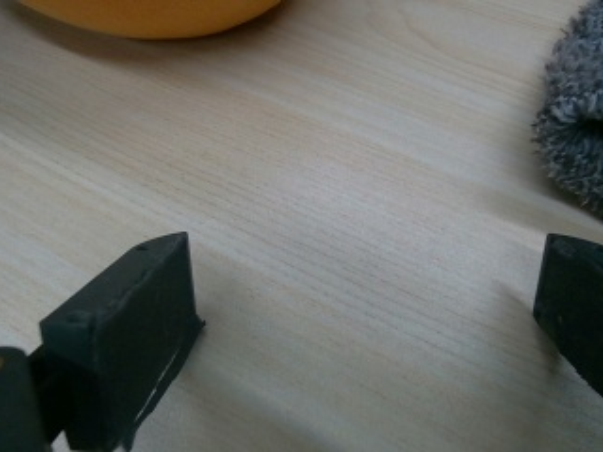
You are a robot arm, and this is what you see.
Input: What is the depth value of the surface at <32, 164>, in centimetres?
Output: 13.0 centimetres.
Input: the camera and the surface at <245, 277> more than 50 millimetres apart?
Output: Yes.
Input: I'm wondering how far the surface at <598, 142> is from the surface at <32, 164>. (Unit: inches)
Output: 6.2 inches.
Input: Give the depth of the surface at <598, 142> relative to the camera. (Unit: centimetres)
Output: 9.4 centimetres.
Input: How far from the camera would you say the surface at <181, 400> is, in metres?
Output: 0.094 metres.
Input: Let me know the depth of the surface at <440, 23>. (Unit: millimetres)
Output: 152 millimetres.
